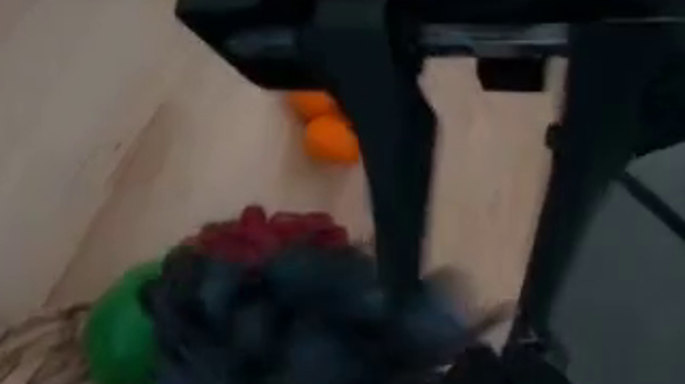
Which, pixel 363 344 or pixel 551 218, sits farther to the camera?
pixel 363 344

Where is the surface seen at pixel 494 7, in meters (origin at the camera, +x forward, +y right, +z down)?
(0.189, 0.042, -0.050)

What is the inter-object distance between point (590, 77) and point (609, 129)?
13 millimetres

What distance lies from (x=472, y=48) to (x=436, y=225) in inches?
15.30

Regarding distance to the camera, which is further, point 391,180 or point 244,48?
point 244,48

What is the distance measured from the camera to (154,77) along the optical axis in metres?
0.49

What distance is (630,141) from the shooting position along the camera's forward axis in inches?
6.54

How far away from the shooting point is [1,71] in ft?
1.47

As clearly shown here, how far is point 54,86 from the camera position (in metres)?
0.46

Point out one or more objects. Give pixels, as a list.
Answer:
- dark grapes (284, 327)

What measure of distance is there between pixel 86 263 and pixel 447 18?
0.32 m

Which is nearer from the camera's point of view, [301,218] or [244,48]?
[244,48]

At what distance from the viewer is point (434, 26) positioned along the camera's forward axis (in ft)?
0.66

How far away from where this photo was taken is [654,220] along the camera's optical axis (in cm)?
210.3

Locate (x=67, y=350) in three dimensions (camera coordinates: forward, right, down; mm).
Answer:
(406, -154, 91)

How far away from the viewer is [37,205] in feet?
1.42

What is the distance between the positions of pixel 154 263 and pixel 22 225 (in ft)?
0.28

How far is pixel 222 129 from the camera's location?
1.669 ft
